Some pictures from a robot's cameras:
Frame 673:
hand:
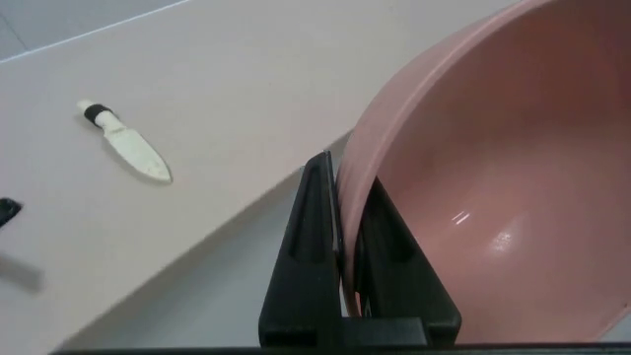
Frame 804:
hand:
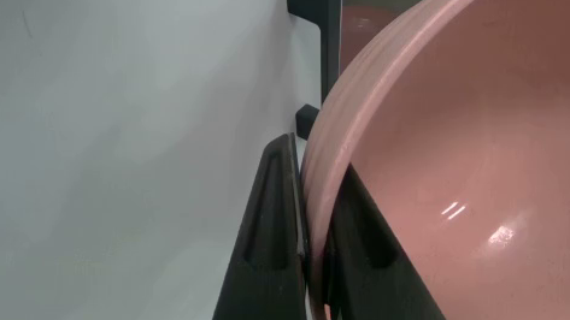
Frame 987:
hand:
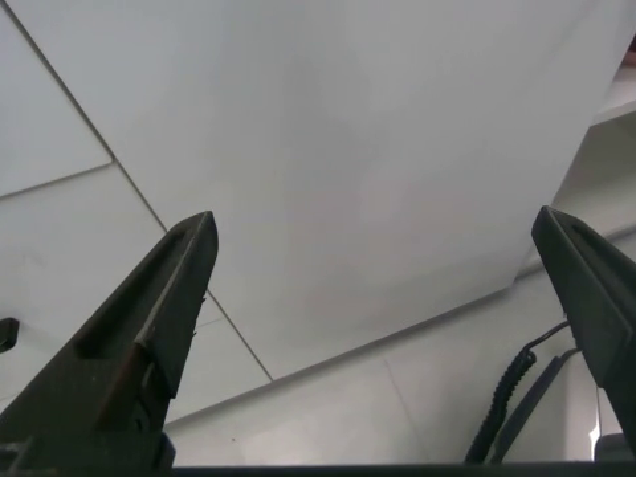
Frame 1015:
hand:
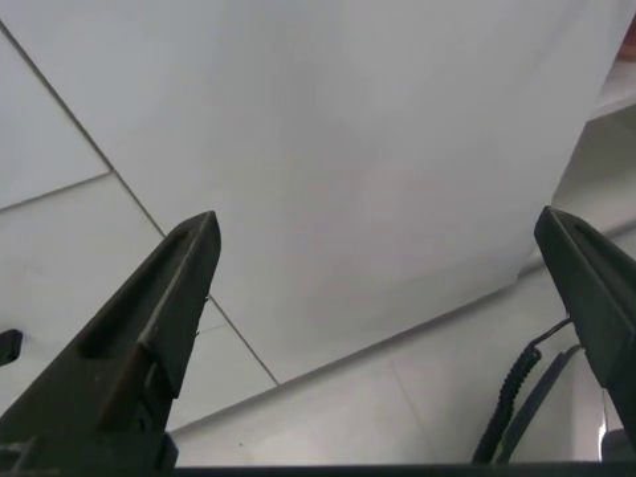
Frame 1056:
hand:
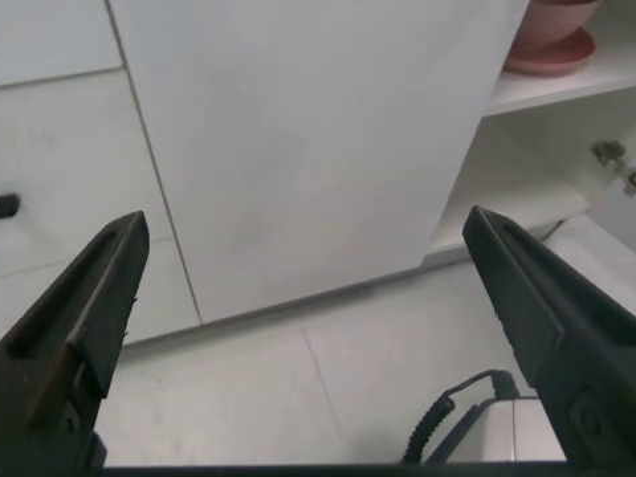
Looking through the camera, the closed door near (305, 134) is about 446 millimetres away.
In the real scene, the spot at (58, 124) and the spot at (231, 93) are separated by 147 millimetres, point to point.
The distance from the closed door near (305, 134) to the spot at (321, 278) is 284 millimetres.
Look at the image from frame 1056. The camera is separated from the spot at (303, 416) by 673 millimetres.
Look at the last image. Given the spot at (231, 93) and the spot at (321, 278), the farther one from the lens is the spot at (321, 278).
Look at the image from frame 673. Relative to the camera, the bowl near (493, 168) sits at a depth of 158 millimetres.
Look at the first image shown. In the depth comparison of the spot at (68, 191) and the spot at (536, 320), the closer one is the spot at (536, 320).
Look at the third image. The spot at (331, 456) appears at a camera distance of 621 millimetres.
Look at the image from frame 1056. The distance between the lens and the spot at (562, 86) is 585 millimetres.
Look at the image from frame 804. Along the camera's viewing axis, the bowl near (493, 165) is 162 millimetres out.
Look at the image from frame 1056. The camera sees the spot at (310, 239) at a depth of 585 millimetres.
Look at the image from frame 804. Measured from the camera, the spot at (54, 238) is 162 millimetres away.
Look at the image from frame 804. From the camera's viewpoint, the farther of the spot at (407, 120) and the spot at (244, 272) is the spot at (407, 120).
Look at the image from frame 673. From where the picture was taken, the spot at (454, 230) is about 160 millimetres away.
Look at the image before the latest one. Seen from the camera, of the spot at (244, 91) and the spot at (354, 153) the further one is the spot at (354, 153).
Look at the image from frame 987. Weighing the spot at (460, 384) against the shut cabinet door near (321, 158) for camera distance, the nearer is the shut cabinet door near (321, 158).
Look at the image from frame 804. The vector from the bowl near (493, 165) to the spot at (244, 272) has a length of 130 millimetres.
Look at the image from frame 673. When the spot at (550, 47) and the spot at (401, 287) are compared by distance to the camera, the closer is the spot at (401, 287).
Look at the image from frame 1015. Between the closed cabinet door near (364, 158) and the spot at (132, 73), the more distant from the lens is the closed cabinet door near (364, 158).
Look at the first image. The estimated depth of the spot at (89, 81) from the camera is 432 millimetres.
